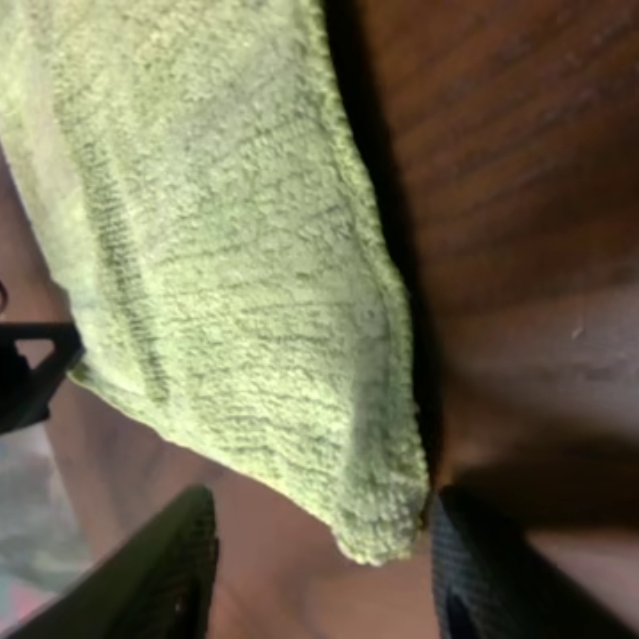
Which vertical way does the arm shift, in its camera's picture, to aim straight at the green cloth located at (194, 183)?

up

Project the fingertip-to-green cloth vector onto the approach axis: how long is it? Give it in cm. Roughly is fine.

5 cm

Relative to the hand, does the green cloth fall on the left or right?

left

